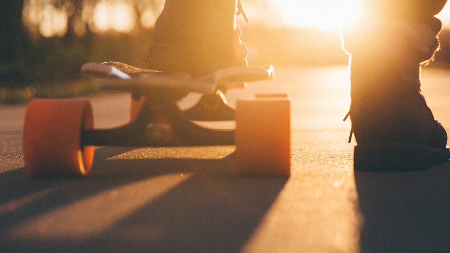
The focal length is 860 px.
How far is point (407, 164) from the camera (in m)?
0.89
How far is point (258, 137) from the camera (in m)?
0.84
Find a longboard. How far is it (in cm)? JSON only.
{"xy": [157, 119], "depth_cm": 86.1}
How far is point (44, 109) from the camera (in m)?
0.84
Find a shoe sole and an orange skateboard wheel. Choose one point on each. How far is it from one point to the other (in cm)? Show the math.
Shoe sole: at (397, 157), depth ≈ 88.5 cm
Orange skateboard wheel: at (56, 137), depth ≈ 83.3 cm
Offset in the image plane ≈ 33.6 cm
Depth offset = 88.5 - 83.3 = 5.2 cm
Straight-line distance = √(offset in the image plane² + depth offset²) = √(33.6² + 5.2²) = 34.0 cm
